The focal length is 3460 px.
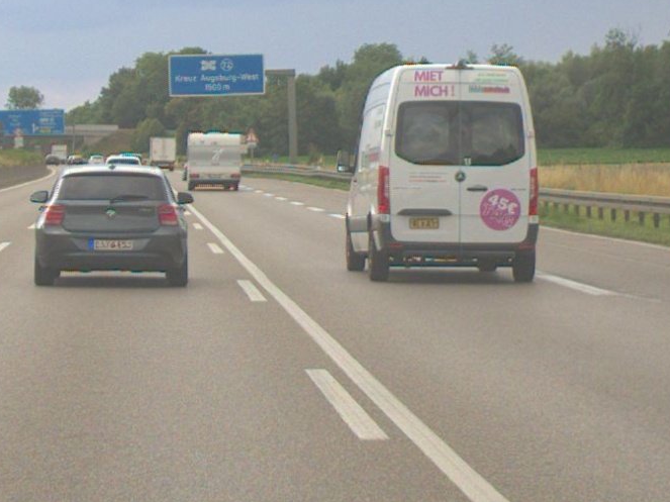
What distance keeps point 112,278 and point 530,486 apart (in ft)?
71.7

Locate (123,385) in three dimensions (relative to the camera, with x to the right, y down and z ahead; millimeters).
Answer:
(-1450, 915, 23740)

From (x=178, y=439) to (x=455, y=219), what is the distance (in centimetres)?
2144

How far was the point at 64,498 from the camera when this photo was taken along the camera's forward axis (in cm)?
1578

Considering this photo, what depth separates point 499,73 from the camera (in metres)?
40.6

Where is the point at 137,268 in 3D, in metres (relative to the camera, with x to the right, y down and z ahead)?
(-2.16, 0.19, 37.78)

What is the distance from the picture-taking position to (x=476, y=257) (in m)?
40.3

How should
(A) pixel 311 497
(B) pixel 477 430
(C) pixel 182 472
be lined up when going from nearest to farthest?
(A) pixel 311 497 → (C) pixel 182 472 → (B) pixel 477 430

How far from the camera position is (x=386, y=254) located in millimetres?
44669

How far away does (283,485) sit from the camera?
1673 centimetres

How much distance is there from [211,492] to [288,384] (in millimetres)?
7947

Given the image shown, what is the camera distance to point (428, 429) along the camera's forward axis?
20252 millimetres

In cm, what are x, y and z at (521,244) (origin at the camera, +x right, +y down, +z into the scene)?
(217, -7, 4046)

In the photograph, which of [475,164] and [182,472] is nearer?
[182,472]

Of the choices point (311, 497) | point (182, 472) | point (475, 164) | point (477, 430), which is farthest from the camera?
point (475, 164)

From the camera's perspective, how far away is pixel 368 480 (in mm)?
17008

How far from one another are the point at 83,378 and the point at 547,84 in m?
16.8

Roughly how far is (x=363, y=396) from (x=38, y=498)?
7.31 metres

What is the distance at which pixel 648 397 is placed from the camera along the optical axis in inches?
921

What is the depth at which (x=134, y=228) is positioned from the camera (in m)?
37.9

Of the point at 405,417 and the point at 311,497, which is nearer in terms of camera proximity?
the point at 311,497

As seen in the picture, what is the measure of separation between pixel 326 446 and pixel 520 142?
21689 millimetres

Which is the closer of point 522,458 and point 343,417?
point 522,458
